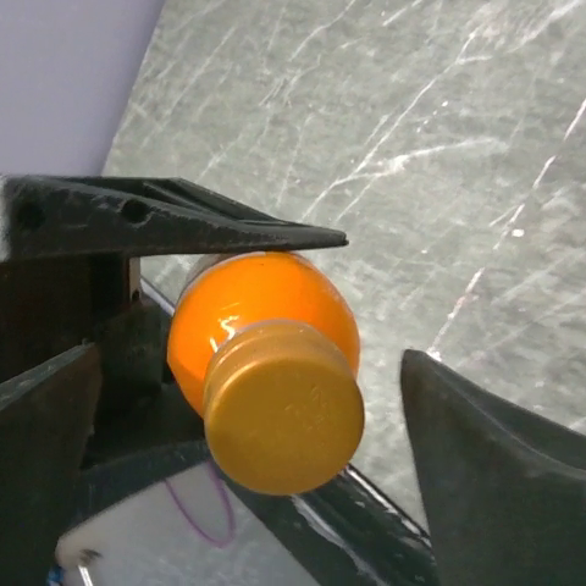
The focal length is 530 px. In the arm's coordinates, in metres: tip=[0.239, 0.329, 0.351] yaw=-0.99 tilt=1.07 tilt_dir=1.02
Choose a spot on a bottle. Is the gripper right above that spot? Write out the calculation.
Bottle: at (264, 336)
Where the gripper would land: (247, 357)
Error right in the image ≈ 0.015 m
Error up in the image ≈ 0.007 m
Image right, in the arm's axes = (cos(yaw), sin(yaw)) = (cos(-0.99), sin(-0.99)) = (0.549, -0.836)
Image up, in the arm's axes = (-sin(yaw), cos(yaw)) = (0.836, 0.549)
Move = error right × image right + error up × image up = 0.015 × (0.549, -0.836) + 0.007 × (0.836, 0.549) = (0.014, -0.009) m
Goal = tip + move = (0.239, 0.329) + (0.014, -0.009) = (0.253, 0.320) m
Distance to move = √(0.014² + (-0.009)²) = 0.017 m
Lined up (within 0.02 m)? 0.017 < 0.02, so yes
